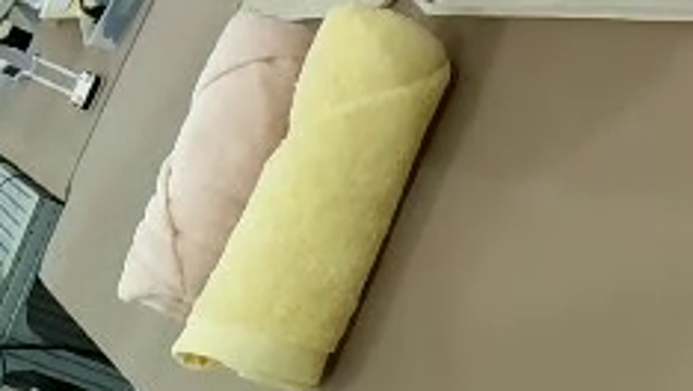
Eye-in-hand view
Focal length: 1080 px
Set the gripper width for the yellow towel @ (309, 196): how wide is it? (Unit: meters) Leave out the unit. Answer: 0.077
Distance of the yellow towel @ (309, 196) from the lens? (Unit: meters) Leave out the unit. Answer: 0.557
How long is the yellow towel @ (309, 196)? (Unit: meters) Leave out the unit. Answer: 0.212
